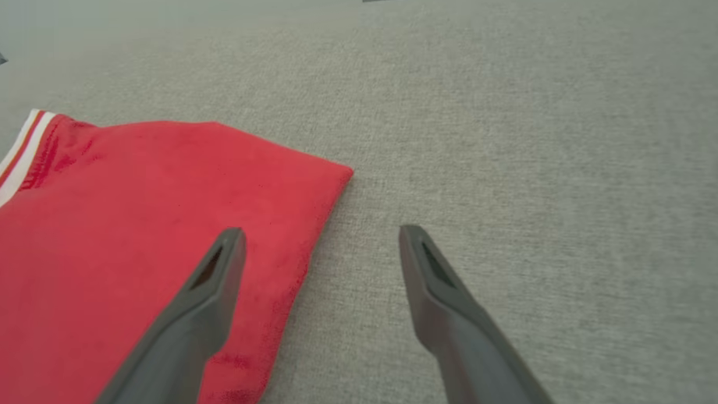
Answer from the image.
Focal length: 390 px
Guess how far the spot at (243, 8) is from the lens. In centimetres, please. Roughly 67.5 centimetres.
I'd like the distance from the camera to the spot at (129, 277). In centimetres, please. Roughly 13.6 centimetres.
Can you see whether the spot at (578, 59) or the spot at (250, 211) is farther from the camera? The spot at (578, 59).
